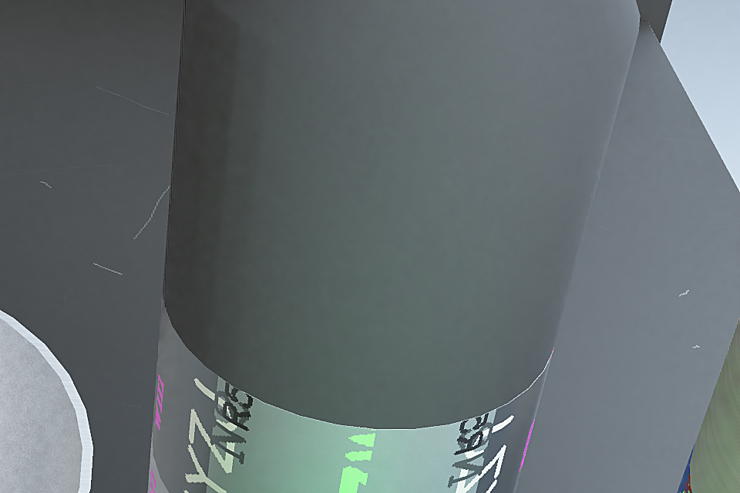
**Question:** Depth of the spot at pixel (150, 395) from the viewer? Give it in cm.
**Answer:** Around 51.7 cm

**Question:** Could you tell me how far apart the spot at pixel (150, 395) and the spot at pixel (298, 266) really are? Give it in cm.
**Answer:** Around 26.4 cm

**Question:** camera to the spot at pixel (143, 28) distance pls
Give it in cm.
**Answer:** Around 75.6 cm

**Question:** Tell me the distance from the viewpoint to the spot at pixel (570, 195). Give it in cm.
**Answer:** Around 27.2 cm

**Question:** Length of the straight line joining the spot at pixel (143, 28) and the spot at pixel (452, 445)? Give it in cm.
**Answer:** Around 50.7 cm

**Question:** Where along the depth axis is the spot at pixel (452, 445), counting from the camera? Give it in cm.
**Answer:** Around 29.3 cm

